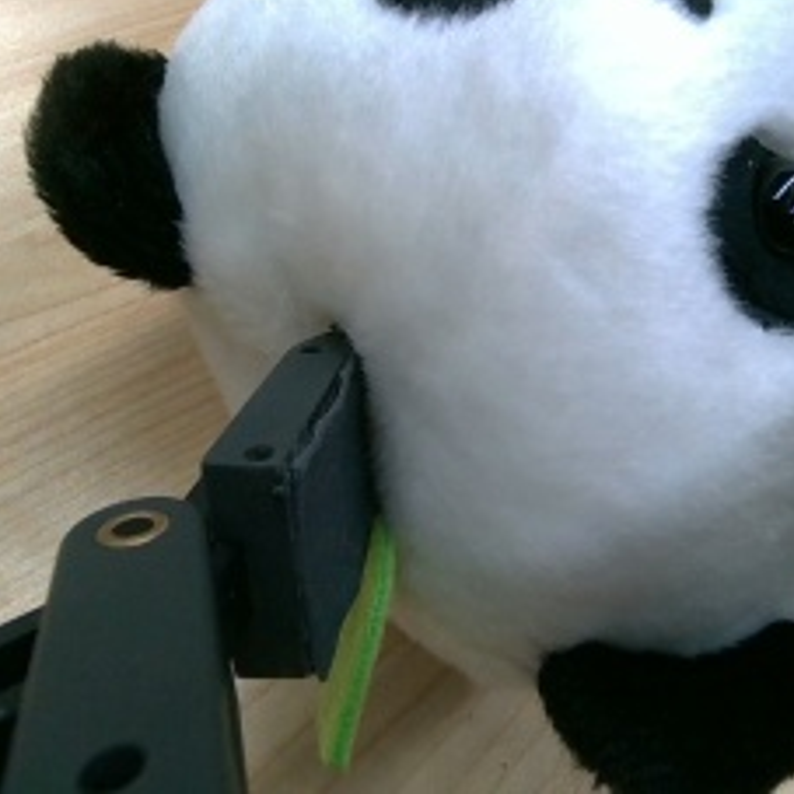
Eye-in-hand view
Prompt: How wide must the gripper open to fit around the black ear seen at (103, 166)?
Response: 1.7 centimeters.

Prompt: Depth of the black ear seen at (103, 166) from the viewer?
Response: 9.5 centimeters.

